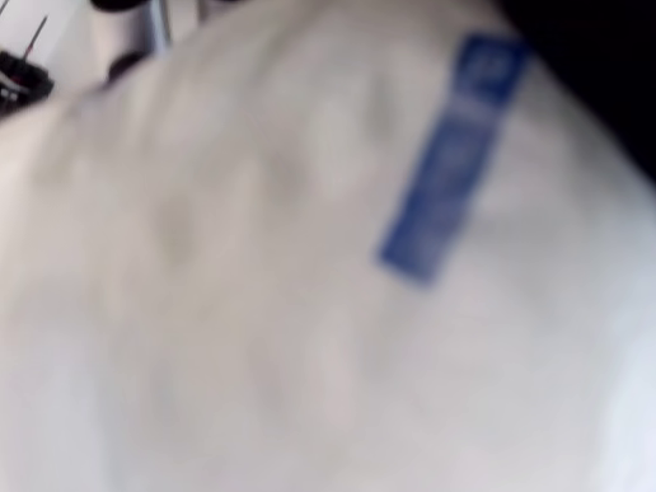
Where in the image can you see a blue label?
[451, 154]

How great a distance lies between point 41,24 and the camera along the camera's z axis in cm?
536.8

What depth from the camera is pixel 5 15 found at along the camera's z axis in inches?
191.16

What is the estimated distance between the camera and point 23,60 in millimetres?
5405

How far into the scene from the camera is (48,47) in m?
5.583

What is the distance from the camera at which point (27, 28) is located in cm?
525.2
